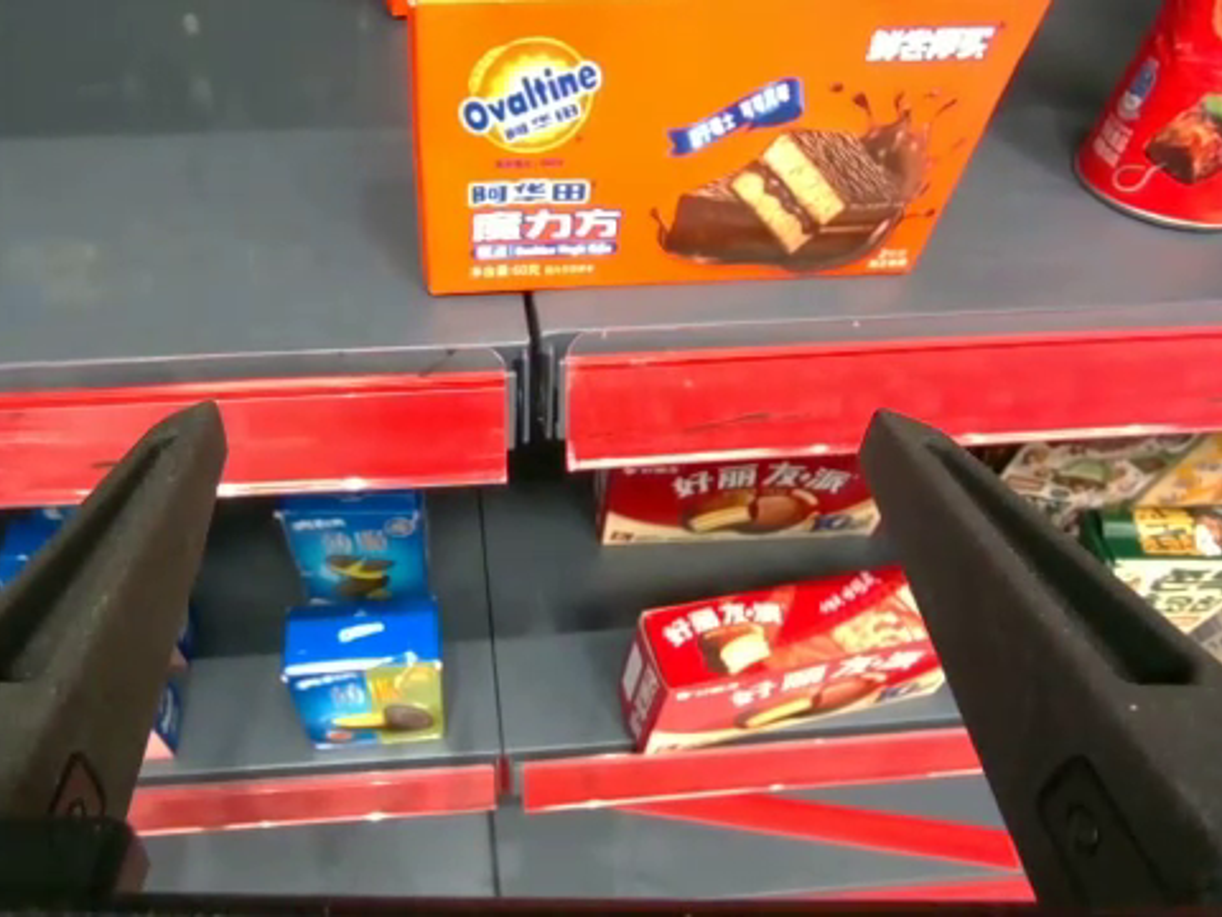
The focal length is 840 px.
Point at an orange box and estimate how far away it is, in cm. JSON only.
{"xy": [724, 141], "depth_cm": 26.2}
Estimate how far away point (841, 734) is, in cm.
57.1
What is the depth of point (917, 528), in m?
0.111
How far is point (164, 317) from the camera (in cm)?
29.3
